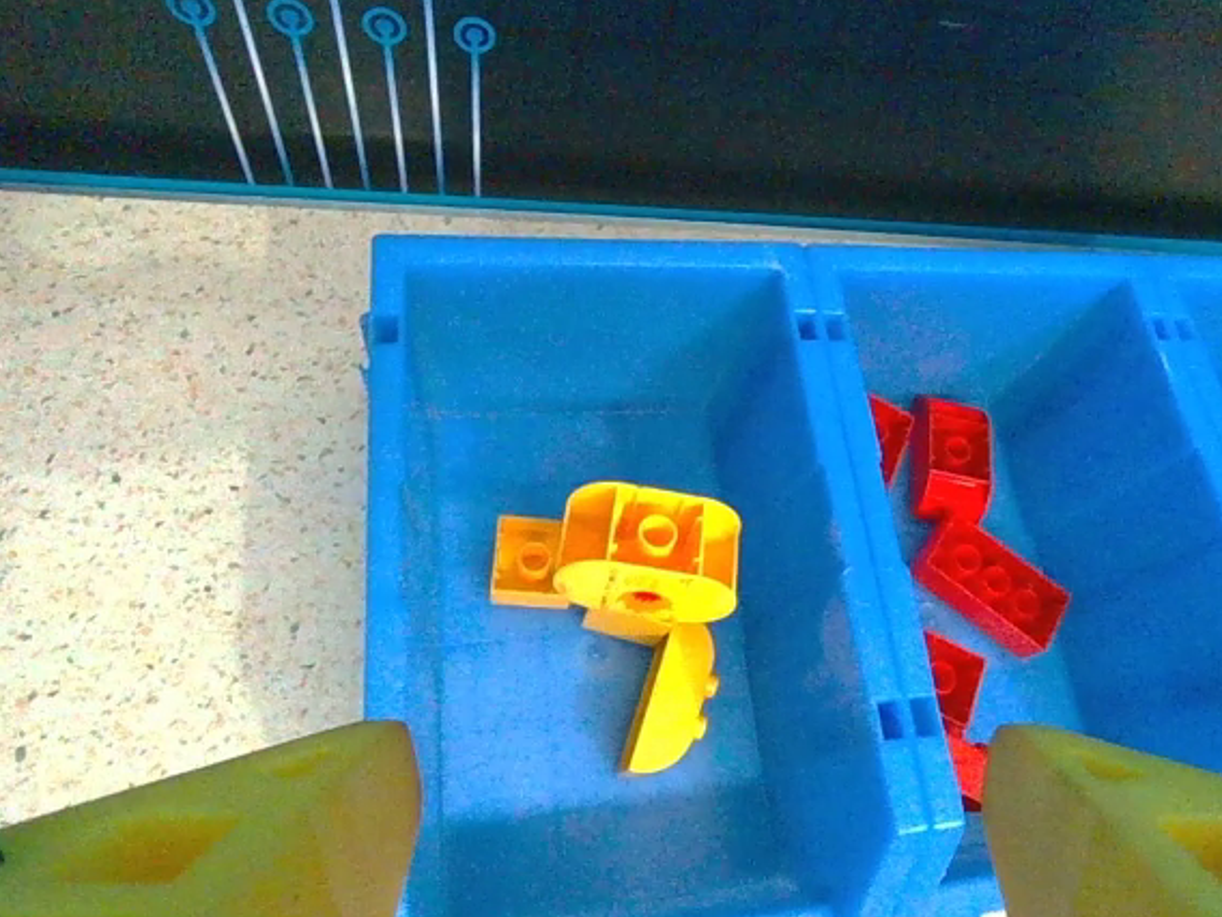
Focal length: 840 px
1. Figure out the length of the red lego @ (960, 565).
0.069 m
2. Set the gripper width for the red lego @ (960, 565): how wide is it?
0.036 m
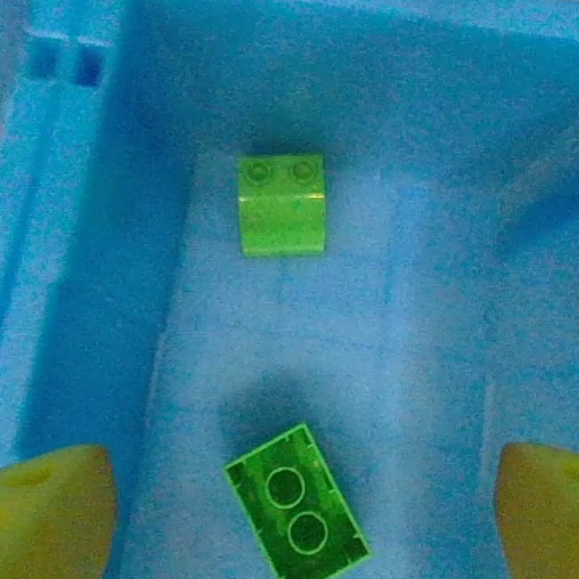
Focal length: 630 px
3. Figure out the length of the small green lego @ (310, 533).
0.047 m
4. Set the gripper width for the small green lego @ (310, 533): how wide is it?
0.031 m
